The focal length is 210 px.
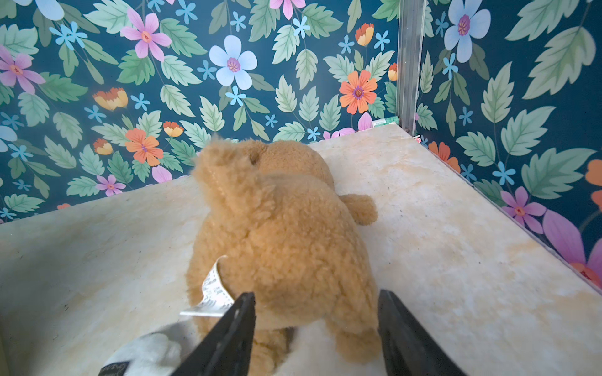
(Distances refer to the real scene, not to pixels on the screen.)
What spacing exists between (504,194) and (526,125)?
0.313 feet

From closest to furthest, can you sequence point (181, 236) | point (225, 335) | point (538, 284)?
point (225, 335)
point (538, 284)
point (181, 236)

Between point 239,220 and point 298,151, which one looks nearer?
point 239,220

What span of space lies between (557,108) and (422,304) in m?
0.25

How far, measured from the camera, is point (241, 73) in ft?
1.36

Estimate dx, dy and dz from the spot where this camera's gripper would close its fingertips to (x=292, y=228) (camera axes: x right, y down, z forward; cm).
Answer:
(-1.0, -2.8, 1.9)

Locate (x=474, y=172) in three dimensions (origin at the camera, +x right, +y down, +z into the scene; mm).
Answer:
(275, -17, 353)

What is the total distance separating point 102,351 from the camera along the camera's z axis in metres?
0.22

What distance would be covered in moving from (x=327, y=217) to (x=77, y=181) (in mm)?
679

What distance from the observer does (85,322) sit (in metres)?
0.25

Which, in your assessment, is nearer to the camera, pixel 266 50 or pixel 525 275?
pixel 525 275

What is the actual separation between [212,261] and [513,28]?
39.4 centimetres

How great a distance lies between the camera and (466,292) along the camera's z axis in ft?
0.64

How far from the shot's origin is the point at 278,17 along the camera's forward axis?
1.221 feet

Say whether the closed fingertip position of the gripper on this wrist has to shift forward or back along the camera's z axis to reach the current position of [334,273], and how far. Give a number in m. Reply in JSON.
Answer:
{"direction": "forward", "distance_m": 0.021}

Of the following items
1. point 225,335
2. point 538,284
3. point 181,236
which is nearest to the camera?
point 225,335

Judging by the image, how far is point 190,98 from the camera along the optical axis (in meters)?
0.43

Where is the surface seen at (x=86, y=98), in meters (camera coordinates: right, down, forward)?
(-0.444, -0.157, 0.417)

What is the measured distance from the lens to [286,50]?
1.306ft

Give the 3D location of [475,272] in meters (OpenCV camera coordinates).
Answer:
(0.162, 0.081, 0.207)

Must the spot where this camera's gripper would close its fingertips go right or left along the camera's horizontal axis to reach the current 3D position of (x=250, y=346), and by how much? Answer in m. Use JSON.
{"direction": "left", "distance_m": 0.026}

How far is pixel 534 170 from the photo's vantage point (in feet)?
0.87

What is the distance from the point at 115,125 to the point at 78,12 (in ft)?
0.59

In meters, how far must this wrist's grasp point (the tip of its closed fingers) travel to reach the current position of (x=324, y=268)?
0.02

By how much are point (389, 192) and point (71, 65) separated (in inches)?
23.64

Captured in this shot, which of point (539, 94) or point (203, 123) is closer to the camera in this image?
point (539, 94)

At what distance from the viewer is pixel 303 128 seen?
1.569 ft
